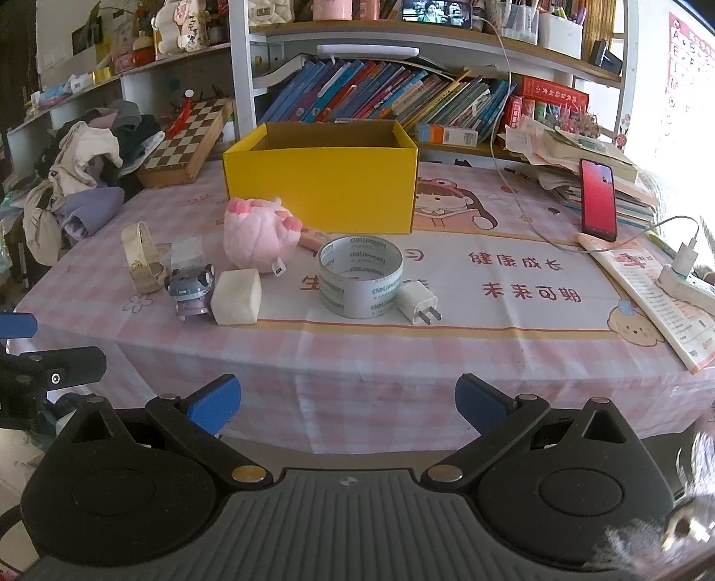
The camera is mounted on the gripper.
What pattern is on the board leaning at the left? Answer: Checkered
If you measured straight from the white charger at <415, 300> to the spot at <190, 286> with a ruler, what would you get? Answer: Approximately 20.3 cm.
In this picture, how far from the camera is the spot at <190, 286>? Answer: Approximately 27.8 cm.
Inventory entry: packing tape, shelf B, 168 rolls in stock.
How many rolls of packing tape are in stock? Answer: There are 168 rolls of packing tape in stock.
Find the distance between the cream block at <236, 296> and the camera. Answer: Approximately 29.4 cm.
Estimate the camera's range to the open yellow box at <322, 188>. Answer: Approximately 39.2 cm.
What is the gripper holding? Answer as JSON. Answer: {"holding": null}
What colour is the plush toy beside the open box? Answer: The plush toy is pink.
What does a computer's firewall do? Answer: A firewall monitors network traffic and blocks connections that its rules don't allow.
